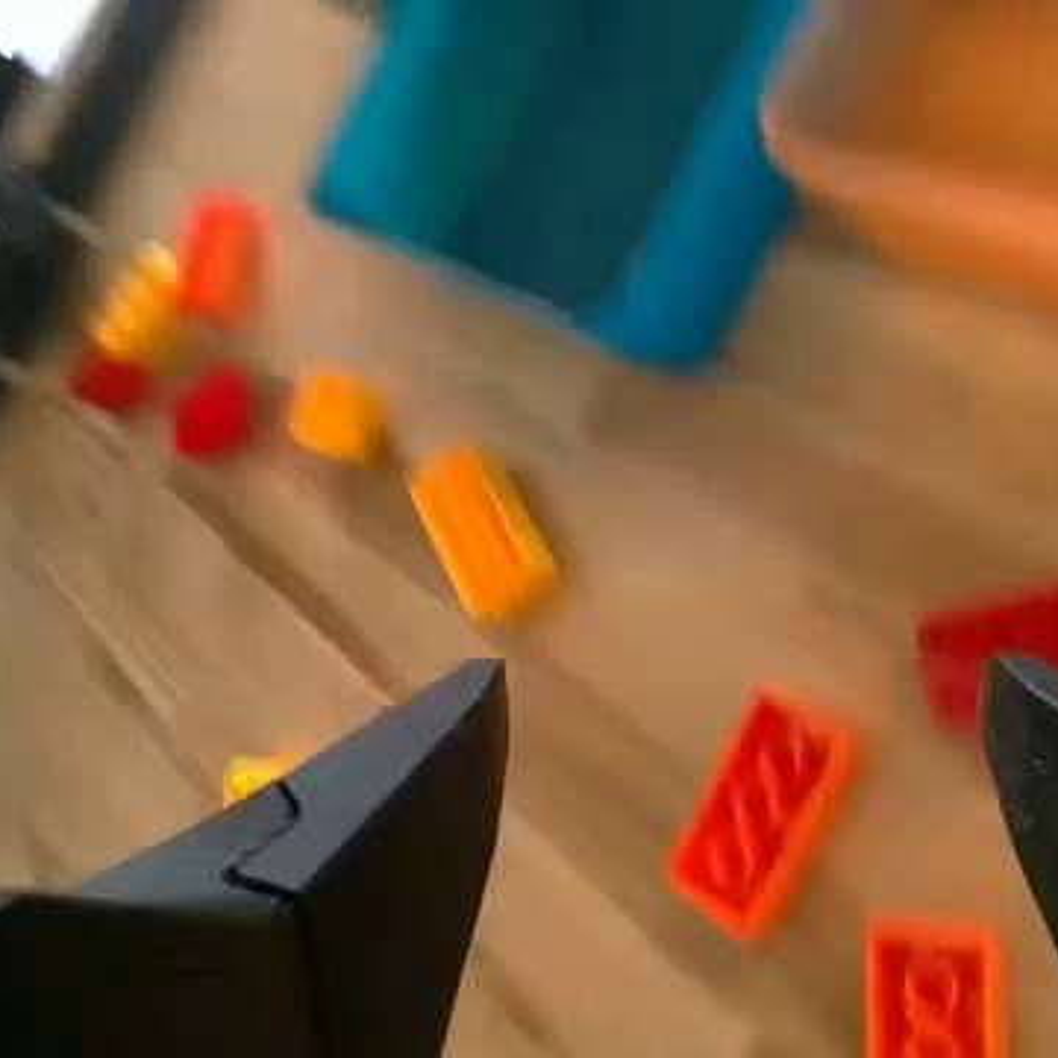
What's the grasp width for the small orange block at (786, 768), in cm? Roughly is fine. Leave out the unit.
3
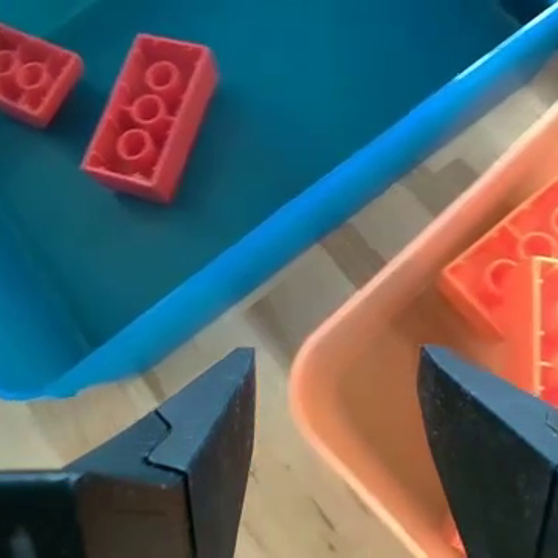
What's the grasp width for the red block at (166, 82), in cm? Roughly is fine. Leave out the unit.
4
